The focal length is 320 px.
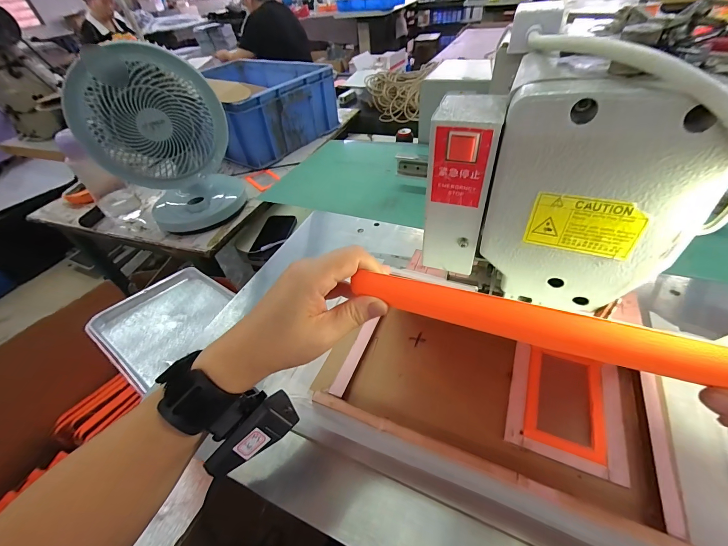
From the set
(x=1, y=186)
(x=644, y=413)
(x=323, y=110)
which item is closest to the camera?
(x=644, y=413)

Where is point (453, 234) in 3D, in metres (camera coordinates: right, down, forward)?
(0.071, -0.031, 0.253)

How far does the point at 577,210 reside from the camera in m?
0.193

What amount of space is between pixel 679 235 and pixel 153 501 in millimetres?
376

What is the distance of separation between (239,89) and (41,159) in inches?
71.14

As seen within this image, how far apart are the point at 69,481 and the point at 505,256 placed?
12.44 inches

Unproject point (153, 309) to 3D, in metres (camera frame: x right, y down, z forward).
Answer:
(-0.352, 0.060, 0.531)

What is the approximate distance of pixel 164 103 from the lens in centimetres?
52.7

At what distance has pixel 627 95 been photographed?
0.519 feet

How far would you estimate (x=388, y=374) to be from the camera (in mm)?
340

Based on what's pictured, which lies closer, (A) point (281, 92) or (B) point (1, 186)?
(A) point (281, 92)

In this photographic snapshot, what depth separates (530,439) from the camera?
279 mm

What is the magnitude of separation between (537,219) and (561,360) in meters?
0.196

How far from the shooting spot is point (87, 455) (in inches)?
7.92

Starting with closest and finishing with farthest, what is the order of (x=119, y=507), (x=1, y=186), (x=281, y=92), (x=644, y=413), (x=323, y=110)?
(x=119, y=507)
(x=644, y=413)
(x=281, y=92)
(x=323, y=110)
(x=1, y=186)

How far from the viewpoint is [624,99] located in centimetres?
15.9

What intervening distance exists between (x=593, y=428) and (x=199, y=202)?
697mm

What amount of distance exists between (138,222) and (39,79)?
101.6 cm

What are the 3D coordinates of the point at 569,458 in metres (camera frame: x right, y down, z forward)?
(0.173, 0.156, 0.267)

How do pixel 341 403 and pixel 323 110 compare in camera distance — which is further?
pixel 323 110

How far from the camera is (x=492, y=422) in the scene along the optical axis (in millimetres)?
296

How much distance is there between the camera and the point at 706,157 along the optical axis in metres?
0.156

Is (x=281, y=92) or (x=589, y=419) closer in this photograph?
(x=589, y=419)
